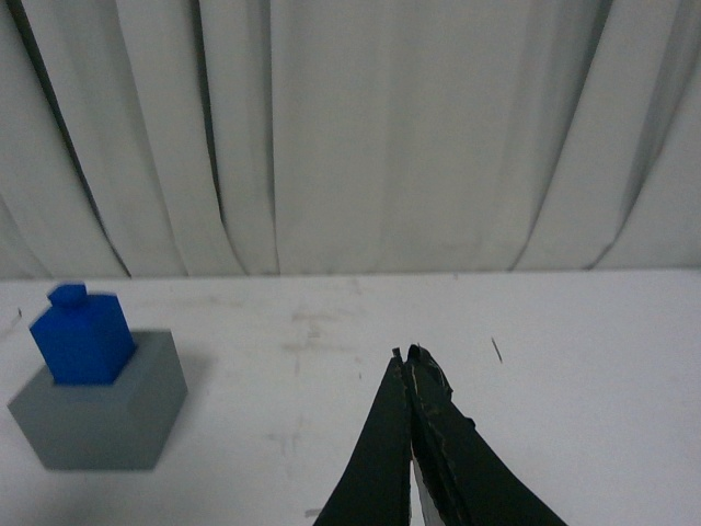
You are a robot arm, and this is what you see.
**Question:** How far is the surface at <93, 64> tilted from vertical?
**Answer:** 6°.

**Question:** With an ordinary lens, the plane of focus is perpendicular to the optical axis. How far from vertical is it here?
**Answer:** 30°.

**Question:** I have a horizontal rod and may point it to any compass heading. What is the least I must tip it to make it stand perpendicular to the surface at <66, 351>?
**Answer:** 3°.

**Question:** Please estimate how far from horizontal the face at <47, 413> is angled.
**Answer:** 87°.

